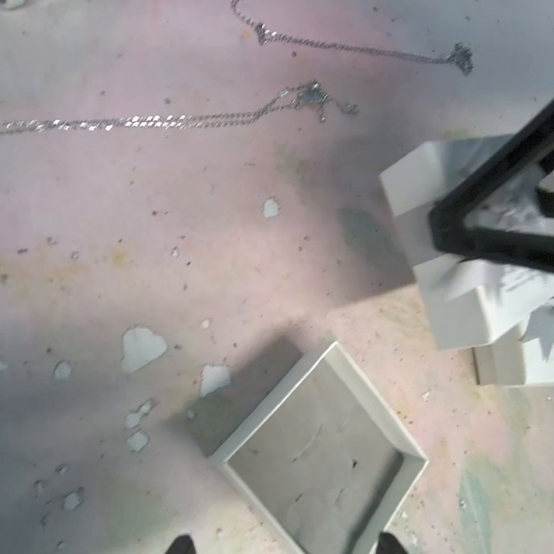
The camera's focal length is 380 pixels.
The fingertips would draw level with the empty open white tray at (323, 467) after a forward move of 2.9 inches.
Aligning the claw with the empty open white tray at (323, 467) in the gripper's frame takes 0.8 inches right and 2.1 inches down.
